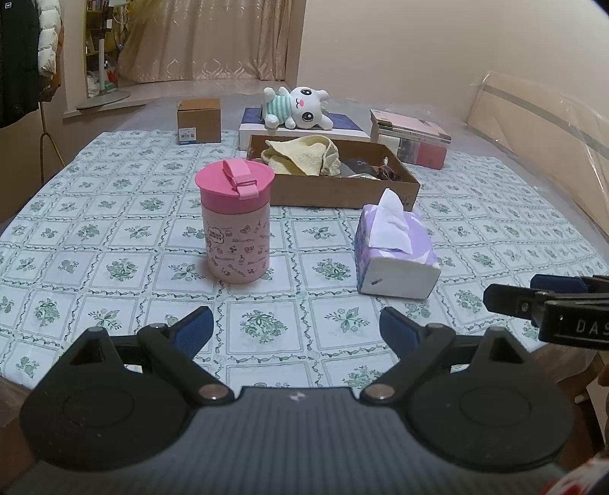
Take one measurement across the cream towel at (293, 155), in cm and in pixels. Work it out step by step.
Physical span ≈ 15.1 cm
Edge pixels: (261, 155), (338, 155)
Span in pixels = 338 − 261 = 77 px
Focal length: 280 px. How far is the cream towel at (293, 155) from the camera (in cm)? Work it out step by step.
Depth = focal length × physical span ÷ span in pixels = 280 × 15.1 ÷ 77 = 54.9 cm
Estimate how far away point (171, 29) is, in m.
1.595
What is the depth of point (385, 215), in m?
0.386
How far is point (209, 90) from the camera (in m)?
1.528
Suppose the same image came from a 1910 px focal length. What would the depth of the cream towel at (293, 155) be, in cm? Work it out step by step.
Depth = focal length × physical span ÷ span in pixels = 1910 × 15.1 ÷ 77 = 374.6 cm
